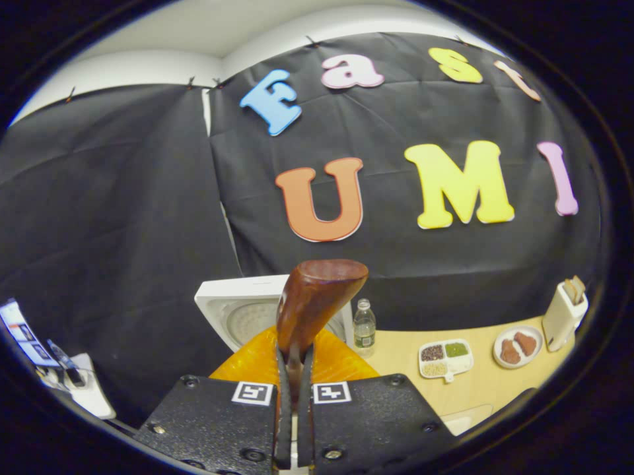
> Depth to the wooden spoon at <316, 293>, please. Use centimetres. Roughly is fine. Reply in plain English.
Seen from the camera, the wooden spoon at <316, 293> lies at a depth of 8 cm.
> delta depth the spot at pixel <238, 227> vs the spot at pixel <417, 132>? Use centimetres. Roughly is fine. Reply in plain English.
From the camera, the spot at pixel <238, 227> is more distant than the spot at pixel <417, 132> by 24 cm.
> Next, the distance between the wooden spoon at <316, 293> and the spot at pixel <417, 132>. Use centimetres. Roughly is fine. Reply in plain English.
The spot at pixel <417, 132> lies at a distance from the wooden spoon at <316, 293> of about 76 cm.
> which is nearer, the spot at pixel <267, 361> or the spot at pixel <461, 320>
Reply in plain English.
In the depth comparison of the spot at pixel <267, 361> and the spot at pixel <461, 320>, the closer one is the spot at pixel <267, 361>.
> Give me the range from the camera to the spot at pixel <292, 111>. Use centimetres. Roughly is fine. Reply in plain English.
The distance from the camera to the spot at pixel <292, 111> is 67 cm.
